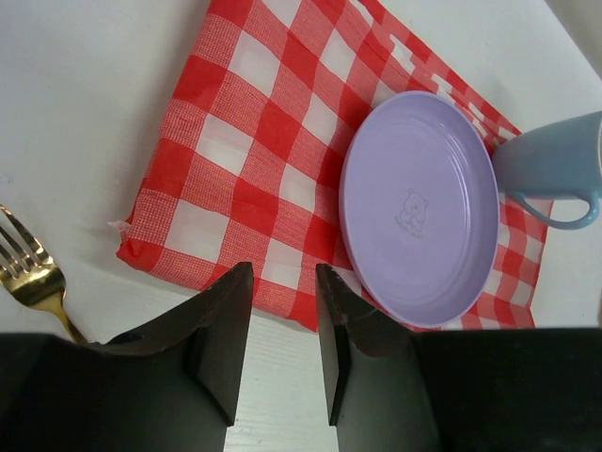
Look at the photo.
1. So is the blue mug seen at (x=552, y=162) closer to the fingertips, or the purple plate seen at (x=419, y=201)?
Of the two candidates, the blue mug seen at (x=552, y=162) and the purple plate seen at (x=419, y=201), the one nearest the TCP is the purple plate.
2. Would the hand remain short of the checkered cloth seen at (x=283, y=77) following a 80 mm forward move along its axis? (yes/no)
Yes.
